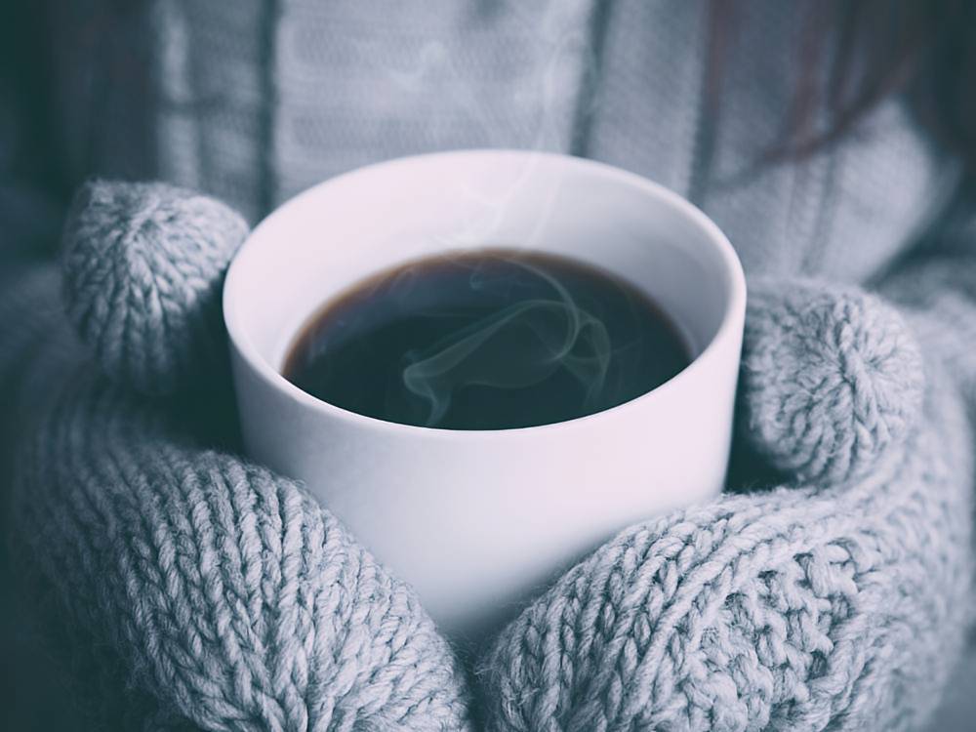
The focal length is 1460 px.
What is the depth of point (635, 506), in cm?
23.1
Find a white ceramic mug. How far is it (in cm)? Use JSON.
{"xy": [516, 474], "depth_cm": 21.6}
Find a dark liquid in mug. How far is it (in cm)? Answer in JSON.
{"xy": [485, 343], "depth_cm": 27.2}
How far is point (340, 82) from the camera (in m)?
0.357
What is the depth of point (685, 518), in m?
0.233
